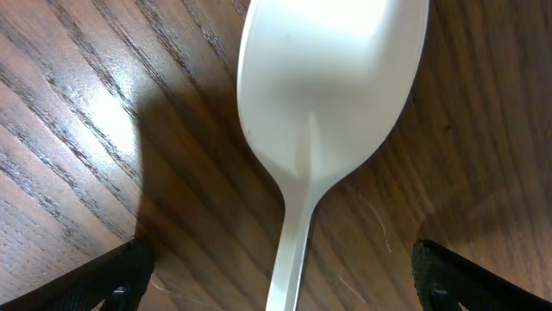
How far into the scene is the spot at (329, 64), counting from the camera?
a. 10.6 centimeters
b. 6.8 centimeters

b.

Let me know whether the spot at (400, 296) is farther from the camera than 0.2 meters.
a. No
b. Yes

a.

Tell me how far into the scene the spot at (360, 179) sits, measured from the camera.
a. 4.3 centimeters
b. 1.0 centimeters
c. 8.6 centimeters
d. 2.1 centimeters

c.

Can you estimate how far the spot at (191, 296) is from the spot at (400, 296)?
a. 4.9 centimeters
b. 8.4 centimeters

b.

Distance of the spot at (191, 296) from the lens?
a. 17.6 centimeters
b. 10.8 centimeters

b.

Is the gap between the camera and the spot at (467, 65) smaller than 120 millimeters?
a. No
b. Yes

b.

